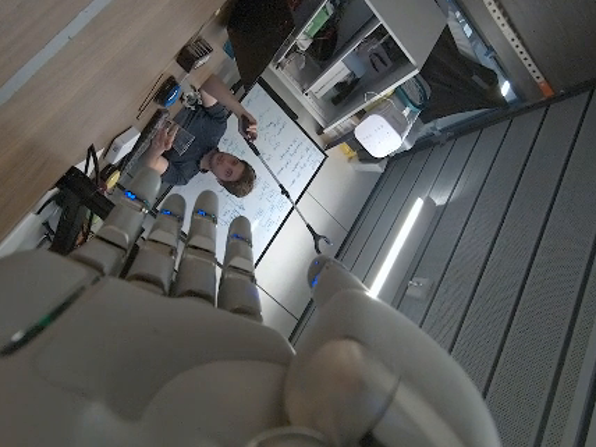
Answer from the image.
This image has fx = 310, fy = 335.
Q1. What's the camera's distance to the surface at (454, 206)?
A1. Around 2.16m.

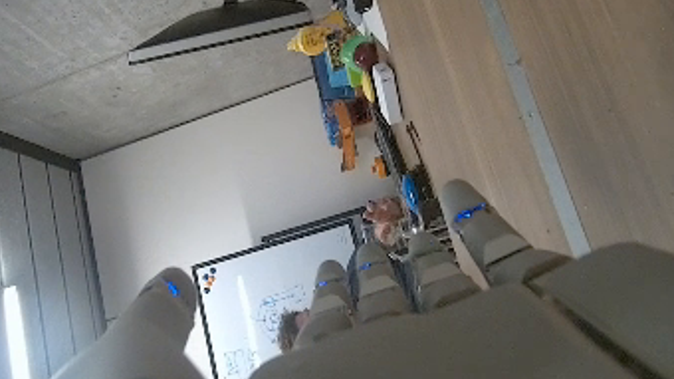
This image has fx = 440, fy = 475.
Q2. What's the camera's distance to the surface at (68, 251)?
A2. Around 2.07m.

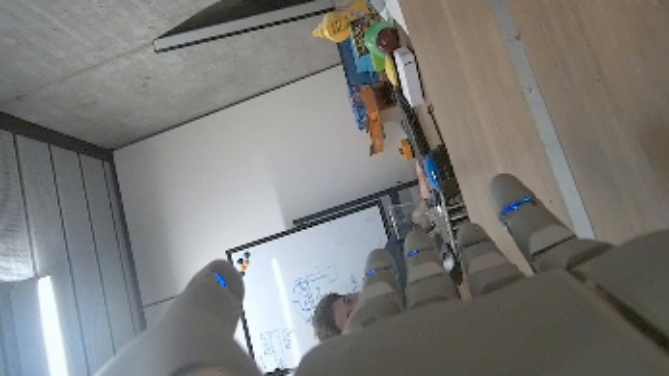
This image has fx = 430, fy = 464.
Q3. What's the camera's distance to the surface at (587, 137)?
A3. Around 0.19m.

